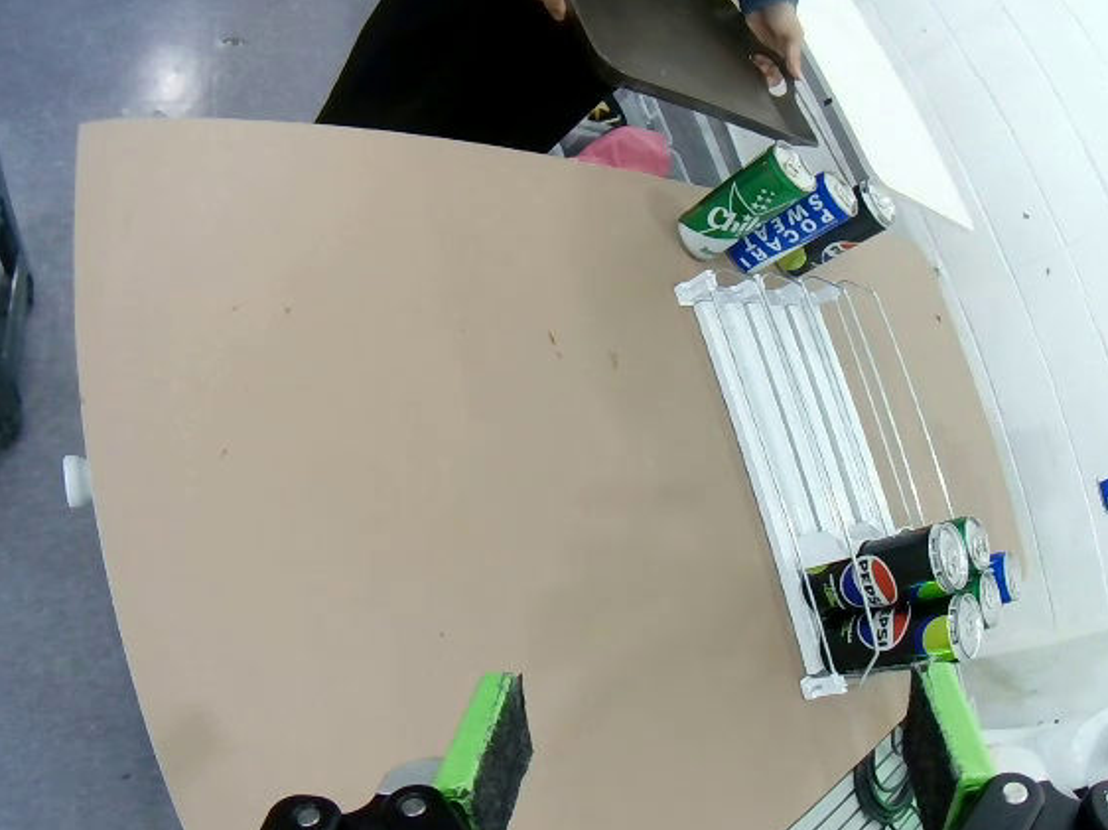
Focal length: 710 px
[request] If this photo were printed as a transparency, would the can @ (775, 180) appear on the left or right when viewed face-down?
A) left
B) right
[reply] A)
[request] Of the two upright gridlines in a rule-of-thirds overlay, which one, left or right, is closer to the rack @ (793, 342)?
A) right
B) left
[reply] A)
